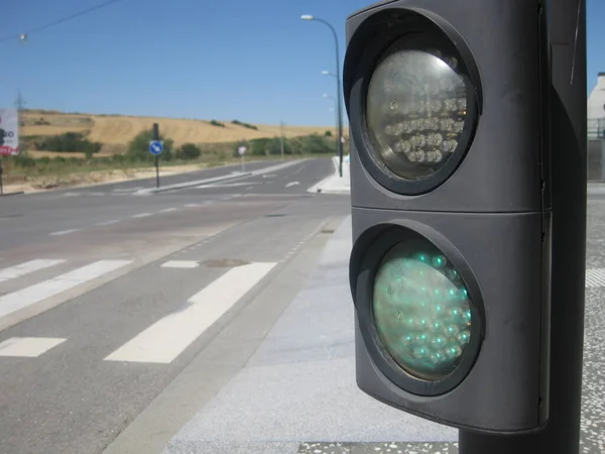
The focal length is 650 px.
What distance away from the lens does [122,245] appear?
1194 cm

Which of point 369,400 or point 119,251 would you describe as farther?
point 119,251

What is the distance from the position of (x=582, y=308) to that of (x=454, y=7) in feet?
2.34

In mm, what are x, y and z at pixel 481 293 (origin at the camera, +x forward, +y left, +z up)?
(1185, -327, -121)

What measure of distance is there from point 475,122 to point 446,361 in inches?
18.7

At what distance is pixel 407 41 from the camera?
1296 millimetres

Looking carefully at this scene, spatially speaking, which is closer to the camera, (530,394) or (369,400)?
(530,394)

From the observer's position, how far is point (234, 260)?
10000mm

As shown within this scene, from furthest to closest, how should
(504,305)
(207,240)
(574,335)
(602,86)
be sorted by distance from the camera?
1. (602,86)
2. (207,240)
3. (574,335)
4. (504,305)

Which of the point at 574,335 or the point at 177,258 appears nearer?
the point at 574,335

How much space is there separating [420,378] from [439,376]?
0.15 feet

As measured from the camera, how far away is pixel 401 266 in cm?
133

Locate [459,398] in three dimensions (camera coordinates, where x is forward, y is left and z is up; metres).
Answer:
(1.25, -0.30, -0.33)

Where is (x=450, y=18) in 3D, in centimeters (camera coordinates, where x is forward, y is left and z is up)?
(119, -27, 38)

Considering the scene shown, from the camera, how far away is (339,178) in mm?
37125

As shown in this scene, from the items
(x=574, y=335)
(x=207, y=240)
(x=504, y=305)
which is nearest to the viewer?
(x=504, y=305)

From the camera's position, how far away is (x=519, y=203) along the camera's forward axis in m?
1.16

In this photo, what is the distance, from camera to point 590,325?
5.08 meters

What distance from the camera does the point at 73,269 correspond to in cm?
940

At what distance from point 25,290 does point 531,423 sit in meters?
7.78

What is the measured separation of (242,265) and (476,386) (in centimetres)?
839

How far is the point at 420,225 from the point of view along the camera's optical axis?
124 centimetres

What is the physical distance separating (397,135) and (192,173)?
51.6 m
